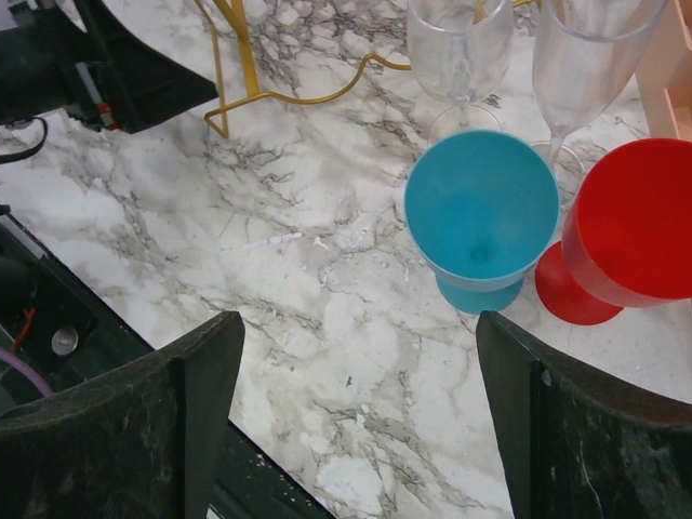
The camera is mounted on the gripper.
the upright turquoise goblet at 481,212 camera depth (centimeters) = 32.2
camera-to-spot at pixel 90,198 distance (centimeters) = 52.8
the spot at pixel 415,88 distance from lens (centimeters) = 45.7
closest to lens, the spot at pixel 607,428 or the spot at pixel 169,177 = spot at pixel 607,428
the spot at pixel 409,77 camera range (centimeters) = 46.2
the spot at pixel 376,56 depth estimate (centimeters) = 47.5
